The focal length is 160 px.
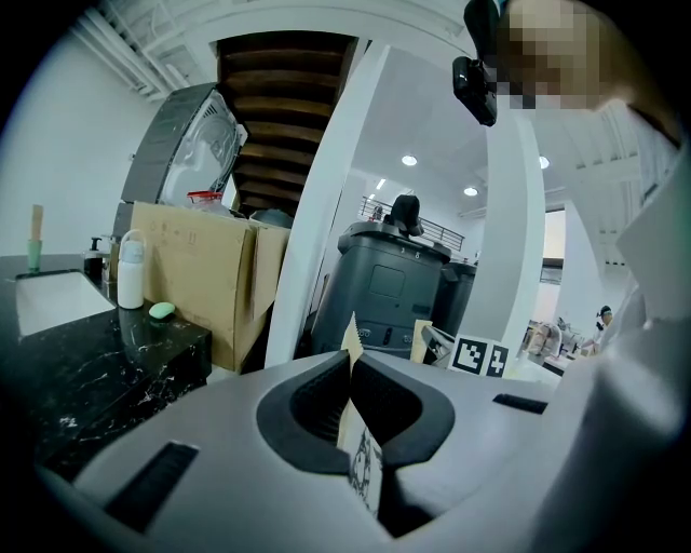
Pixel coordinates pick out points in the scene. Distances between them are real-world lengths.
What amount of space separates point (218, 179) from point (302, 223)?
94.1 centimetres

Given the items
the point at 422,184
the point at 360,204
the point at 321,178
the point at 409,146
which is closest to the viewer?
the point at 321,178

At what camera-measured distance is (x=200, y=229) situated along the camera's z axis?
32.2 cm

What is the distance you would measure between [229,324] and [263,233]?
269 millimetres

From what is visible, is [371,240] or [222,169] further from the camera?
[222,169]

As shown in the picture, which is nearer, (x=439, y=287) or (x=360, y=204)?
(x=439, y=287)

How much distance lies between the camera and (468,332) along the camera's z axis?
0.644 m

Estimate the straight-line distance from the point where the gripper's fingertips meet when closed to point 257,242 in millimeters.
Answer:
351

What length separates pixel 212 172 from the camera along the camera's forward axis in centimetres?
79.4

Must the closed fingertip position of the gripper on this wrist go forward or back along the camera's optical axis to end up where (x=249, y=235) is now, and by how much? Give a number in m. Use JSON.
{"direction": "forward", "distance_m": 0.244}

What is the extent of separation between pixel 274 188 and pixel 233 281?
2.144m

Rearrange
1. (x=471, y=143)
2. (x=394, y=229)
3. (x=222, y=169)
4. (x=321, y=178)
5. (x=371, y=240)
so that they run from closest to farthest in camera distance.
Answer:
(x=321, y=178) → (x=394, y=229) → (x=371, y=240) → (x=222, y=169) → (x=471, y=143)

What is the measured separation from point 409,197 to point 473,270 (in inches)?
25.11

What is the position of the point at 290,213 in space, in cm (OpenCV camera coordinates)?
(-83.6, -88.5, 229.0)

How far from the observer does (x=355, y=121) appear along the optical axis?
21.53 inches

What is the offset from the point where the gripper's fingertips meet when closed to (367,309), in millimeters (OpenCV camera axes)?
(84, 111, 597)

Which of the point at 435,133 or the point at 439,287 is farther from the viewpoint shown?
the point at 435,133

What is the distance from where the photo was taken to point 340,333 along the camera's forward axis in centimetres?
71.9

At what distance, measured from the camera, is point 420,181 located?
5.606 m

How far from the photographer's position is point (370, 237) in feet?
2.291

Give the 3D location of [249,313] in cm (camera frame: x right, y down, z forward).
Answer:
(-30.7, 13.2, 46.4)

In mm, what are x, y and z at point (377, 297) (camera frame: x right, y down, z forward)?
(134, 112, 707)

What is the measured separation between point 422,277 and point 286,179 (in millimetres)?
1933

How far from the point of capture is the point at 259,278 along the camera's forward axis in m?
0.402

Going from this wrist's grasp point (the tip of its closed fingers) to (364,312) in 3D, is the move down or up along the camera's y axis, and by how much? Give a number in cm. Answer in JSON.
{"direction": "down", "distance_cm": 12.6}

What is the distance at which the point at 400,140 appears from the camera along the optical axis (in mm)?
4342

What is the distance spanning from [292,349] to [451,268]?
1079 mm
